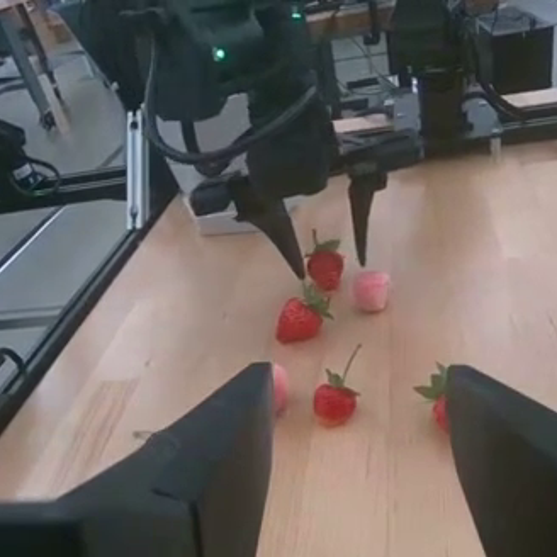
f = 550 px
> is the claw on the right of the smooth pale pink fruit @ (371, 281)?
No.
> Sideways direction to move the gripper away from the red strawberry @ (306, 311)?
Right.
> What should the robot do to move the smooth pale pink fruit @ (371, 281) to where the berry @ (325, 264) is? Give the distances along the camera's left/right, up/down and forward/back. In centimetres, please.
3.5 cm left, 1.6 cm up, 3.7 cm forward.
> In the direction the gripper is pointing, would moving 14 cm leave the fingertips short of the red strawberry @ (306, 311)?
Yes.
